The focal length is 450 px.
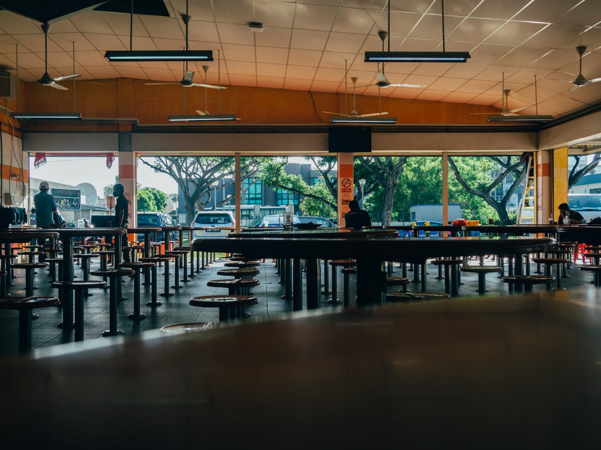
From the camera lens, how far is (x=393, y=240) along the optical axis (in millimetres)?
1387

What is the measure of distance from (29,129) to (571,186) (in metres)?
13.6

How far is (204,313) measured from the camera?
3.88 metres

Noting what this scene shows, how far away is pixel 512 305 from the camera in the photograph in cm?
99

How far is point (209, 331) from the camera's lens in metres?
0.59

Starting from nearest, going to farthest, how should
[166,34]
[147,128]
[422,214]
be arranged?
1. [166,34]
2. [147,128]
3. [422,214]

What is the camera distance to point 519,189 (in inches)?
459

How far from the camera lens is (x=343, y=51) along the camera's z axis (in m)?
6.96

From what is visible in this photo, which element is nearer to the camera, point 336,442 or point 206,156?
point 336,442

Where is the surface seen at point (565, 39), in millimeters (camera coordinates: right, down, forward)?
(3447, -2412, 5887)

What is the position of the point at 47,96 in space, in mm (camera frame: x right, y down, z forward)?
(-5038, -2571, 9031)

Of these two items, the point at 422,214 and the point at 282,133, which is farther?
the point at 422,214

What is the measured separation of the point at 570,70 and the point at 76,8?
22.7 ft

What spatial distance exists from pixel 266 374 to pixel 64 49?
27.9 ft

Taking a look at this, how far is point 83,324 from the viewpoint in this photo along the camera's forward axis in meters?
3.22

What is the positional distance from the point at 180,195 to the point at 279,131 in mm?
13870

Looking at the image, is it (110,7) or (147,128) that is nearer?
(110,7)

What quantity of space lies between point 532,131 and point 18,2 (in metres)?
9.39

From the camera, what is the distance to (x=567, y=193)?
9711mm

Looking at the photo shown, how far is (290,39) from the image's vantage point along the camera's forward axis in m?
6.68

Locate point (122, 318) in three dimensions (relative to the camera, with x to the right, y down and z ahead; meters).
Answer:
(-1.46, 0.77, 3.73)

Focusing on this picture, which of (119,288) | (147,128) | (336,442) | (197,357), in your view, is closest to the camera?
(336,442)

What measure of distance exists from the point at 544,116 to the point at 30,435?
28.2 feet
